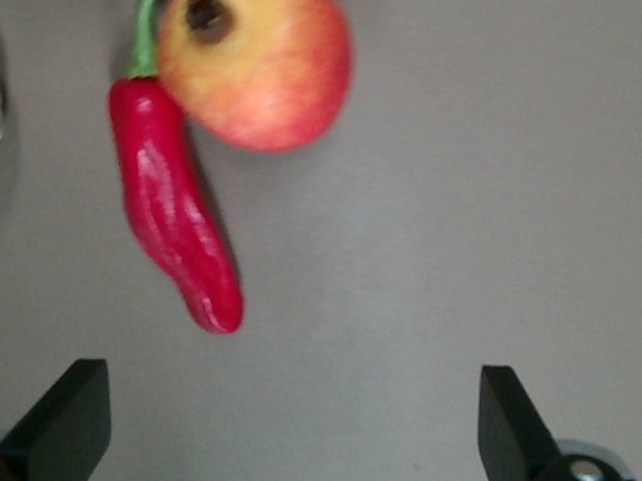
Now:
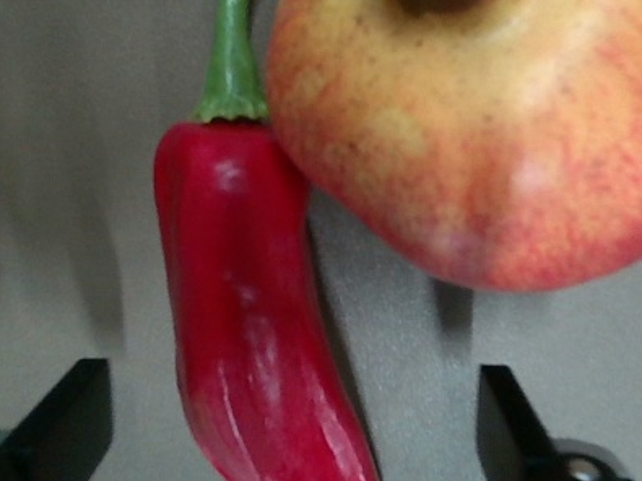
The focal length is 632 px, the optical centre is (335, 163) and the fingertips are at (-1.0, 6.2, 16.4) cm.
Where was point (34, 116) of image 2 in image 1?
[46, 75]
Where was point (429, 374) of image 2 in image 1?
[250, 190]
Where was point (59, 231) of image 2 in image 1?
[59, 132]
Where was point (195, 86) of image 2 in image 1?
[128, 59]
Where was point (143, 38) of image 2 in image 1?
[101, 31]
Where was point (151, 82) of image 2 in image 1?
[106, 56]
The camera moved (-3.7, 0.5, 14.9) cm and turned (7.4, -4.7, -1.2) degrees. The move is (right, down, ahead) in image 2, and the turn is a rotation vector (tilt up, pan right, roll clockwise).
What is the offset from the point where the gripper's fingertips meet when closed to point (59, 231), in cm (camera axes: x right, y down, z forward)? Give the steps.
Match in image 1: (59, 132)
Lens distortion: small
Corrected for the turn = (59, 132) rotated by (-7.4, 4.7, 1.2) degrees = (118, 208)
Shift in x = 118 − 59 = 59 px
Pixels from centre = 118 − 335 = -217 px
Depth = (focal length × move right − pixels from centre × move ahead) ÷ shift = (632 × (-3.7) − (-217) × 14.9) ÷ 59 = (-2338.4 − (-3233.3)) ÷ 59 = 894.9 ÷ 59 = 15.2 cm
Right of the camera = (x − centre x) × depth ÷ focal length = (59 − 335) × 15.2 ÷ 632 = -6.6 cm
Down from the camera = (y − centre y) × depth ÷ focal length = (231 − 163) × 15.2 ÷ 632 = 1.6 cm
From the fingertips = (right, down, depth) − fingertips = (-6.6, 1.6, 15.2) − (-1.0, 6.2, 16.4) = (-5.6, -4.6, -1.2) cm
Would closing now pinch that exact spot? no
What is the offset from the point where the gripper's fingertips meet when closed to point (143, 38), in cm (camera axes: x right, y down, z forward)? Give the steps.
Match in image 1: (101, 31)
Lens distortion: small
Corrected for the turn = (101, 31) rotated by (-7.4, 4.7, 1.2) degrees = (164, 113)
Shift in y = 113 − 38 = 75 px
Pixels from centre = 113 − 163 = -50 px
Depth = (focal length × move down − pixels from centre × move ahead) ÷ shift = (632 × 0.5 − (-50) × 14.9) ÷ 75 = (316 − (-745)) ÷ 75 = 1061 ÷ 75 = 14.1 cm
Right of the camera = (x − centre x) × depth ÷ focal length = (143 − 335) × 14.1 ÷ 632 = -4.3 cm
Down from the camera = (y − centre y) × depth ÷ focal length = (38 − 163) × 14.1 ÷ 632 = -2.8 cm
From the fingertips = (right, down, depth) − fingertips = (-4.3, -2.8, 14.1) − (-1.0, 6.2, 16.4) = (-3.3, -9.0, -2.3) cm
Would closing now pinch that exact spot? no
